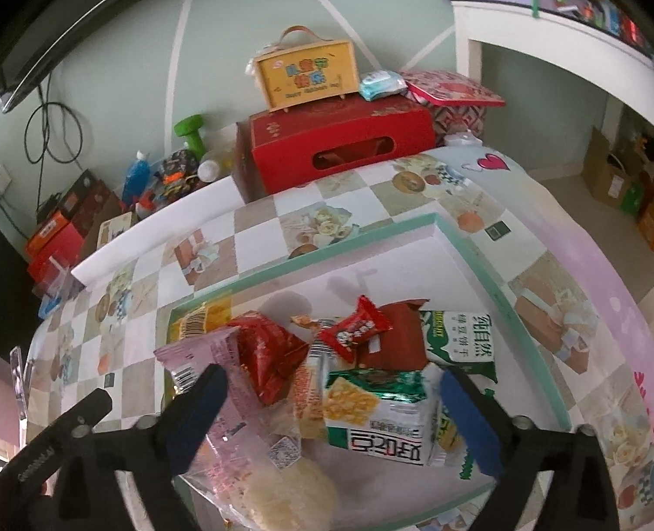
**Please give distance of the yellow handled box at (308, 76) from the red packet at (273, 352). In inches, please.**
Approx. 21.2 inches

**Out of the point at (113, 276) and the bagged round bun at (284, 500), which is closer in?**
The bagged round bun at (284, 500)

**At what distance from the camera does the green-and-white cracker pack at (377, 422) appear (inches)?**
Approx. 4.6 inches

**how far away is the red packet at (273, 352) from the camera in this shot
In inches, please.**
Approx. 7.0 inches

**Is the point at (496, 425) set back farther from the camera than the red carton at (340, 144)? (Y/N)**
N

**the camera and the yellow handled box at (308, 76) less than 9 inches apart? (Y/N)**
N

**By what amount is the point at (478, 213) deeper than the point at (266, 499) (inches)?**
Approx. 6.5 inches

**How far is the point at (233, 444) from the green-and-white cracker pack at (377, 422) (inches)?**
Approx. 3.3 inches

